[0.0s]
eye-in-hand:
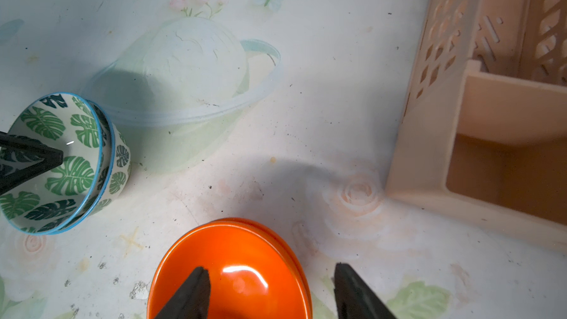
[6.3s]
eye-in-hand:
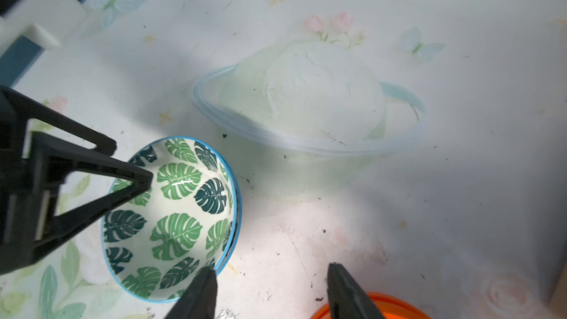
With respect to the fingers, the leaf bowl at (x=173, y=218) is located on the left.
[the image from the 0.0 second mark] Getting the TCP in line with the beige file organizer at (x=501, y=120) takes 0.157 m to the right and 0.041 m up.
